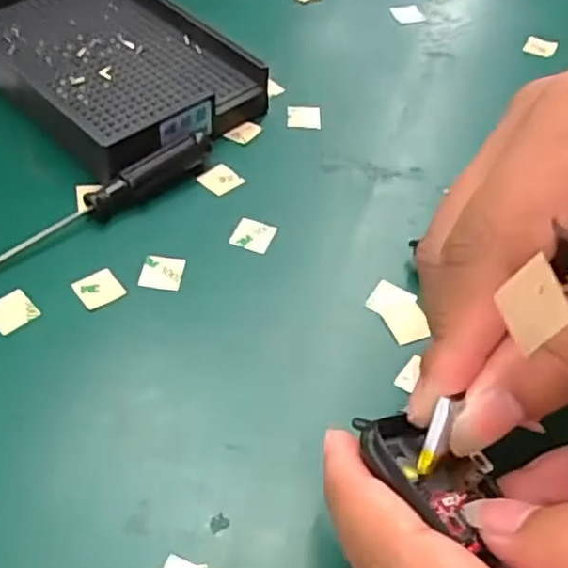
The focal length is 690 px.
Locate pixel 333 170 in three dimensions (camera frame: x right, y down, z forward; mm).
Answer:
(21, -49, 307)

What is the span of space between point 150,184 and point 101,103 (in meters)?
0.05

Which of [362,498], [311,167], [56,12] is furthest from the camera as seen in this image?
[56,12]

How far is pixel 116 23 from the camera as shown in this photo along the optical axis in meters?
0.35

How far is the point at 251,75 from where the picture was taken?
0.32m

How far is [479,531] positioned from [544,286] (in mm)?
64

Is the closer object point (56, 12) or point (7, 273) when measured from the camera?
point (7, 273)

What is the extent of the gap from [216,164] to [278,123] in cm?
4.3

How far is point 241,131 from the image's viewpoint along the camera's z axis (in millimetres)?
320

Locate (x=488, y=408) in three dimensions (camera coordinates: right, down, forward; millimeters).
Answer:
(50, 30, 167)

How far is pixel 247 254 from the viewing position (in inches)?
10.78

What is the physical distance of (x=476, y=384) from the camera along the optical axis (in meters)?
0.17

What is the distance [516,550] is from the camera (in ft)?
0.49

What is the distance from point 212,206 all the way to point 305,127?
0.07 metres

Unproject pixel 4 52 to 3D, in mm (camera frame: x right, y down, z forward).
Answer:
(-132, -109, 330)

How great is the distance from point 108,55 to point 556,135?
0.766 feet

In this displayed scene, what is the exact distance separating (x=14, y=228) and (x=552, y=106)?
0.658 feet

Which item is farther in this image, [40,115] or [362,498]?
[40,115]

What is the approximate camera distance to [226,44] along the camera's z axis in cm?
32.9

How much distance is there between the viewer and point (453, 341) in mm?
166

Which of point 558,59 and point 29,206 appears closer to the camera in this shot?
point 29,206

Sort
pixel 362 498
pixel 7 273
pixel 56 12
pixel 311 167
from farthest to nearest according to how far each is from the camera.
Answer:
pixel 56 12 → pixel 311 167 → pixel 7 273 → pixel 362 498

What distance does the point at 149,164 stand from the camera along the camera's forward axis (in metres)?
0.28
